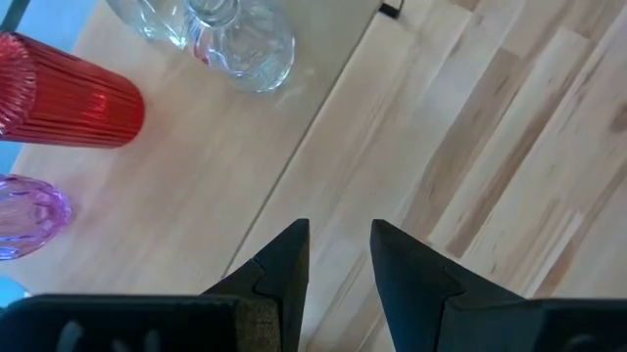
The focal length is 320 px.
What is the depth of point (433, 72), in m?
0.362
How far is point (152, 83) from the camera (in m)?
0.243
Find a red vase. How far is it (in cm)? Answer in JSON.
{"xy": [71, 104], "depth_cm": 18.1}
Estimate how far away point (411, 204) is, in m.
0.368
